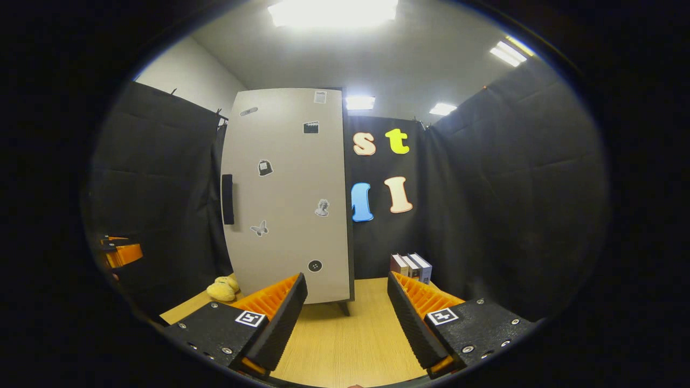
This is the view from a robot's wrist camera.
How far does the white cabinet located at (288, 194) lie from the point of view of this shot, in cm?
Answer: 15.1 centimeters
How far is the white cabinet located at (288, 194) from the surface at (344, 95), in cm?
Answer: 13.4 centimeters
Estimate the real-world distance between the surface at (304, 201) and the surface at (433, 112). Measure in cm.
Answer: 119.7 centimeters
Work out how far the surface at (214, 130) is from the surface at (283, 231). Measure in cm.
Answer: 38.5 centimeters
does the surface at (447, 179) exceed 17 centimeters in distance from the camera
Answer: Yes
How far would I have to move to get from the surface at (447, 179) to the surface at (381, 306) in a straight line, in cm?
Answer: 32.8 centimeters
